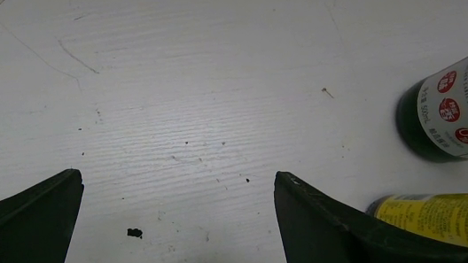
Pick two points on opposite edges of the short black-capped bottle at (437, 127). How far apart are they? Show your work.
Real size ≈ 6.3 cm
Edge pixels: (437, 73), (437, 161)
Size in pixels = 161 - 73 = 88 px
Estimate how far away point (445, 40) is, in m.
0.280
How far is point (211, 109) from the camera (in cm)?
25.7
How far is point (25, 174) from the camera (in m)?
0.240
